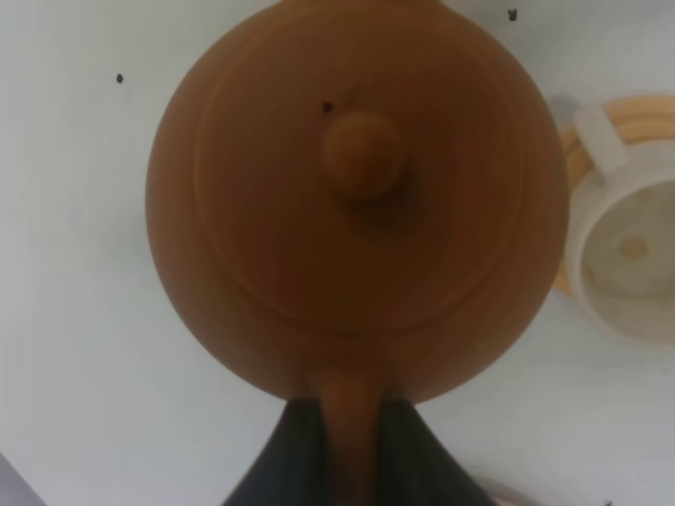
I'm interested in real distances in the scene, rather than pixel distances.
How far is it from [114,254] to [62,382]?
7.0 centimetres

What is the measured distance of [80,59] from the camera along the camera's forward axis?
22.0cm

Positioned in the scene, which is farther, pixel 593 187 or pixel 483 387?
pixel 483 387

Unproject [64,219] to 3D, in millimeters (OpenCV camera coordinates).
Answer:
(-106, -12, 252)

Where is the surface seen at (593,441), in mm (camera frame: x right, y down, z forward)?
(95, 70, 238)

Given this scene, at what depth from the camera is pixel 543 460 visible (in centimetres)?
24.8

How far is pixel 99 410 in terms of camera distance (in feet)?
0.930

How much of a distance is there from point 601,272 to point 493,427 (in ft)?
0.256

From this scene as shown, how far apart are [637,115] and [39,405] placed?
0.265 meters

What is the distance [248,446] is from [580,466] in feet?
0.438

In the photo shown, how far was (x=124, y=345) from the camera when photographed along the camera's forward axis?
10.64 inches

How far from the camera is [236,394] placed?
269mm

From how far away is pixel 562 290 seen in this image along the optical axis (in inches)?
8.39

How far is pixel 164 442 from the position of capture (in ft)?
0.927

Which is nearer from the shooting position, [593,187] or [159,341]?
[593,187]

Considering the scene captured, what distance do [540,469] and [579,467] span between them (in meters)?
0.014

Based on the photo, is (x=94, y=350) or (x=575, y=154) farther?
(x=94, y=350)

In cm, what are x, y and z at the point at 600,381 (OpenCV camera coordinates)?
(9.2, 4.5, 22.6)

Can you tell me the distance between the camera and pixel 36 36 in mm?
220

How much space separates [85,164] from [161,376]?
93 mm

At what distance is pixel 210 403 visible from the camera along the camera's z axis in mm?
272
